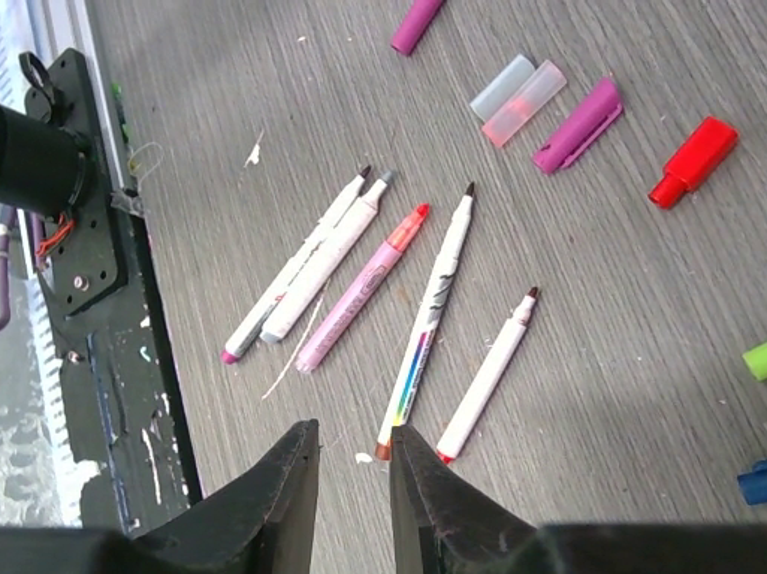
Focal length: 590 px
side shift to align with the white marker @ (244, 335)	Left 2.5 in.
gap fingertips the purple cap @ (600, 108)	7.0 in.
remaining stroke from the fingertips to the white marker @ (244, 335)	5.6 in.
